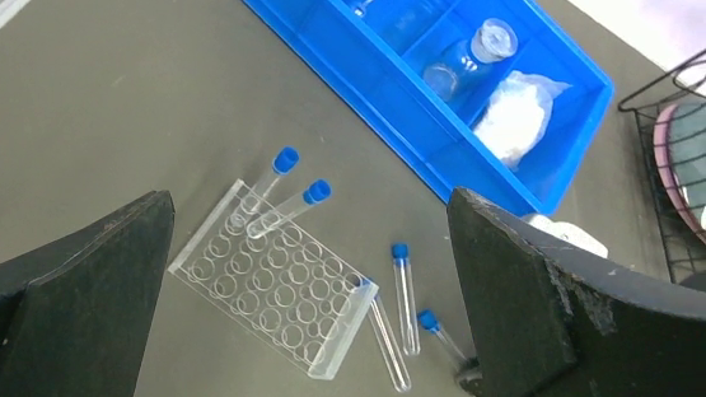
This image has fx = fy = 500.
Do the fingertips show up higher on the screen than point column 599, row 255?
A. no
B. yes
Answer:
B.
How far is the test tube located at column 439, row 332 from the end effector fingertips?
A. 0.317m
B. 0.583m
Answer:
A.
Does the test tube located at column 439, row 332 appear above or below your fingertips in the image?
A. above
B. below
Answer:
B.
